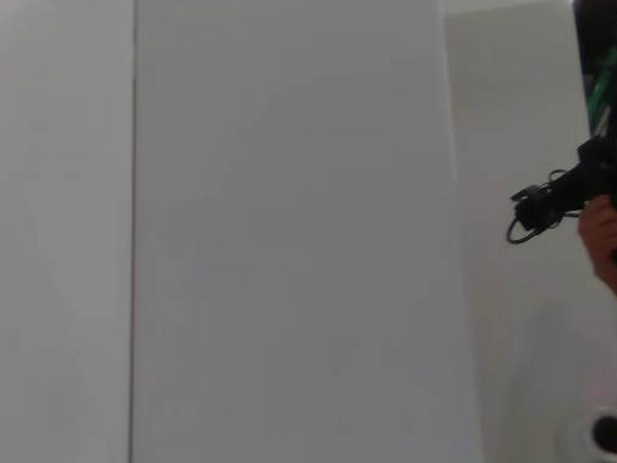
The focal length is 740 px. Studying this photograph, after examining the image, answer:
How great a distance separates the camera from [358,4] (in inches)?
36.92

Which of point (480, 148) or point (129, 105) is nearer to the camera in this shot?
point (129, 105)

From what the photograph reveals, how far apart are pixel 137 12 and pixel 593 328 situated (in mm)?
1198

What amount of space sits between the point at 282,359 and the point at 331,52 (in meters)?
0.380

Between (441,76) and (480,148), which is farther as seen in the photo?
(480,148)

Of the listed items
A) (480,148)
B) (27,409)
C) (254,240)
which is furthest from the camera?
(480,148)

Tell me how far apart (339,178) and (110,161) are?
26.7 cm

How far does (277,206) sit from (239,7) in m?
0.260

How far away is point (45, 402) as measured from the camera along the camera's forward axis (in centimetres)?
67.5

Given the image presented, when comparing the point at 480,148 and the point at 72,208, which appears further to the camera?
the point at 480,148

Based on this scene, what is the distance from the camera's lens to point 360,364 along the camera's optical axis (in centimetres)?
85.2

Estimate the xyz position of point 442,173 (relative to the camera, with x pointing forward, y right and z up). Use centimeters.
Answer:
(89.1, 16.0, 6.9)

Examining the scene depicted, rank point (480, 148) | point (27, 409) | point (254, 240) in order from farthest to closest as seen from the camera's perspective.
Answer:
point (480, 148) > point (254, 240) > point (27, 409)

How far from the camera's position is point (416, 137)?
2.960 feet

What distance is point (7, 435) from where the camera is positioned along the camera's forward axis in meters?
0.614

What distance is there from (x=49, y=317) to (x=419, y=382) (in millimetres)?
405

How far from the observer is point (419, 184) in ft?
2.917

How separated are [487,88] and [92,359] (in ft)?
4.387

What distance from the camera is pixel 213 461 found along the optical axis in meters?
0.833

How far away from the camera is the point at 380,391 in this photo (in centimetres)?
84.3

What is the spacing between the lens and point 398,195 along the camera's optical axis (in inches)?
34.96

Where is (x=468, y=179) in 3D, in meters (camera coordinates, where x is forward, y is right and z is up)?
(1.771, 0.378, 0.123)

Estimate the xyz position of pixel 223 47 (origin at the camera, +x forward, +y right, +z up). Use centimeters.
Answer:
(93.4, -10.6, 22.9)
